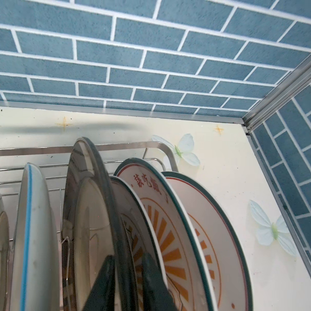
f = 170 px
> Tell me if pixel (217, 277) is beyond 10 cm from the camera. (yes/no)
yes
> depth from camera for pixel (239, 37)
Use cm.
Around 36.1 cm.
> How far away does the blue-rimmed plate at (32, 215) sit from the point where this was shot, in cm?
Its depth is about 8.2 cm.
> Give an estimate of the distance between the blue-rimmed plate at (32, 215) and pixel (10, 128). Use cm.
Straight line: 31.7 cm.
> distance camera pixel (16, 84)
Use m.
0.320 m.
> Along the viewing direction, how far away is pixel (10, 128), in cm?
Its depth is about 29.9 cm.
